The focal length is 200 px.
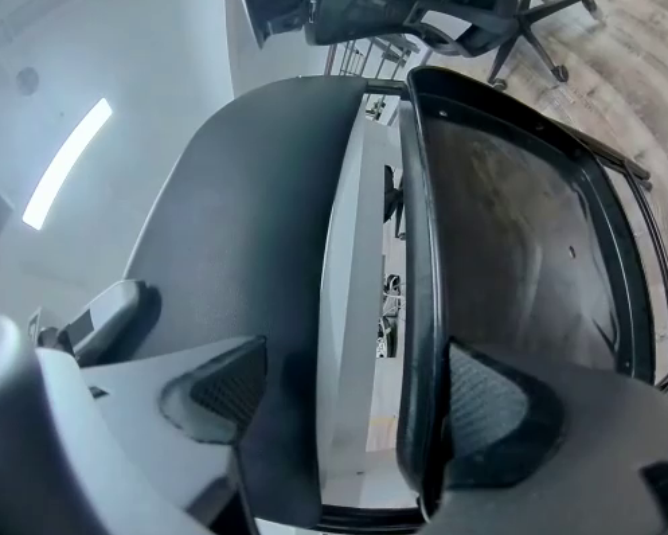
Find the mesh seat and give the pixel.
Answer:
(519, 239)

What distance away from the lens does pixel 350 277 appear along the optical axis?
0.173 m

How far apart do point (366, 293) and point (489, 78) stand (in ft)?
4.170

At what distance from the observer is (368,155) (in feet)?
0.705

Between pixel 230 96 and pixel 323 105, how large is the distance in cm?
317.4

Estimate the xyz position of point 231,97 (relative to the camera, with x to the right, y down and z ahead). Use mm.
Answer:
(-1471, -2295, 2072)

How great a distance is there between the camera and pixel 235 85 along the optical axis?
6.413 ft

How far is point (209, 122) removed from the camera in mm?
185

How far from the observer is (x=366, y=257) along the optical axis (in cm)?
19.4

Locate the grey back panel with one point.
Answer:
(252, 213)

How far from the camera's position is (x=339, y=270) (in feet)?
0.572

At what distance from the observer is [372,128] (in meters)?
0.238

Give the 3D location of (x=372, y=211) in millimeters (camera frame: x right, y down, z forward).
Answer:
(42, -60, 209)

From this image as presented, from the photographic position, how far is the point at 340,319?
0.541ft
